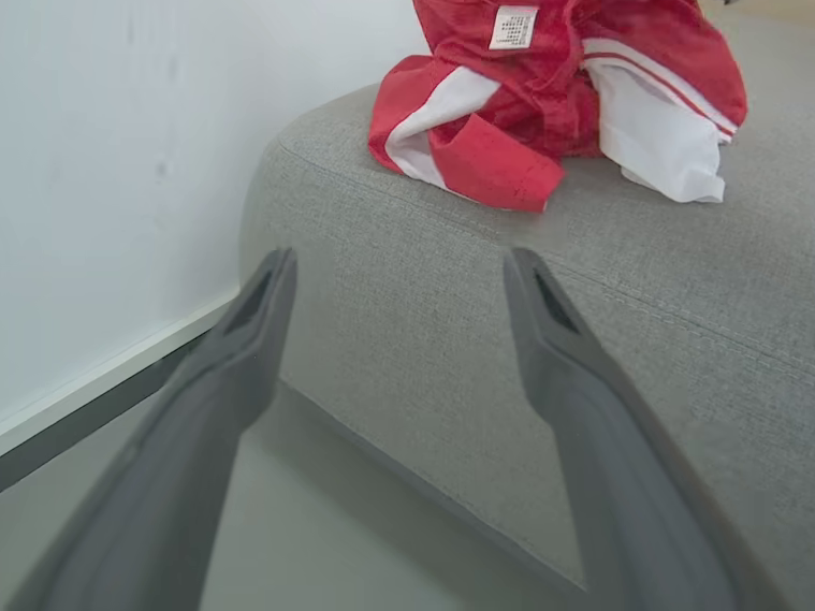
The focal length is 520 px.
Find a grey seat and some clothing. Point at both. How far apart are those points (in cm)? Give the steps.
Grey seat: pixel (803, 314), depth ≈ 26.5 cm
Clothing: pixel (559, 18), depth ≈ 29.9 cm
Gap across the image ≈ 20.6 cm
Depth gap = 29.9 - 26.5 = 3.4 cm
Total distance = √(gap across the image² + depth gap²) = √(20.6² + 3.4²) = 20.9 cm
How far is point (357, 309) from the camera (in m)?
0.380
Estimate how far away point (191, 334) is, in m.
0.591
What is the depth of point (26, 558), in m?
0.421
